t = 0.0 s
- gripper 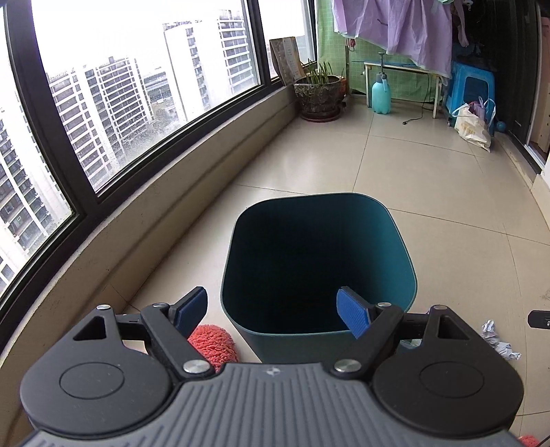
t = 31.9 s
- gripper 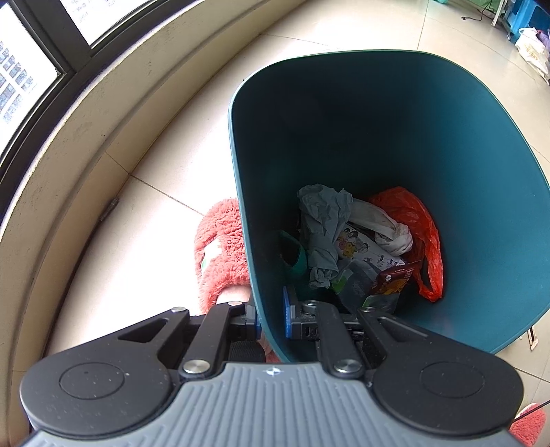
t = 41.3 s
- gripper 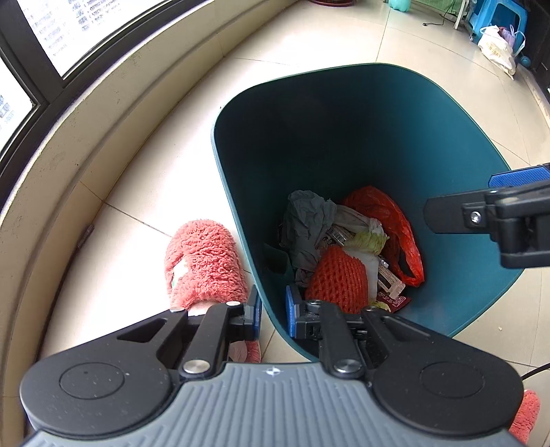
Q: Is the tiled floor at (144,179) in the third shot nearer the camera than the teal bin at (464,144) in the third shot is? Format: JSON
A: {"result": false}
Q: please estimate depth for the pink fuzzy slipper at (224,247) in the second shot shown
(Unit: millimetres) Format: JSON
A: {"result_mm": 323}
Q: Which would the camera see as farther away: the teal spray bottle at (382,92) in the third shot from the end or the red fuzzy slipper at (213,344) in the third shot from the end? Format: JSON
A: {"result": "teal spray bottle"}
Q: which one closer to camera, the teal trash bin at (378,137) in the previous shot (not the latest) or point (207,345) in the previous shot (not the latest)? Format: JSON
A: {"result": "point (207,345) in the previous shot (not the latest)"}
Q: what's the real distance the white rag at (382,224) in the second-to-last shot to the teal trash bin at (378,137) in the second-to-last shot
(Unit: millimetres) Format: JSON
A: {"result_mm": 142}
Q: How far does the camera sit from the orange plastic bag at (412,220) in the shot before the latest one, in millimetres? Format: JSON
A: {"result_mm": 353}
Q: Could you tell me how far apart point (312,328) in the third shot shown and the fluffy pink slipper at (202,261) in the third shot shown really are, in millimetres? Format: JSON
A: {"result_mm": 257}
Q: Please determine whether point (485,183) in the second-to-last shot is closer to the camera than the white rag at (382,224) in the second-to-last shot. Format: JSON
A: {"result": true}
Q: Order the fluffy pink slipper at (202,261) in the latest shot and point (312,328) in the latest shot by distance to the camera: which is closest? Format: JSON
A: {"result": "point (312,328) in the latest shot"}
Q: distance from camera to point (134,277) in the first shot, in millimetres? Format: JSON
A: {"result_mm": 647}
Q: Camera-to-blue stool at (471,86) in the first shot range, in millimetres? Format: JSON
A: {"result_mm": 1010}
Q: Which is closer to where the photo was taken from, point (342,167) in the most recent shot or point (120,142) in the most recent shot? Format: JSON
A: {"result": "point (342,167) in the most recent shot"}
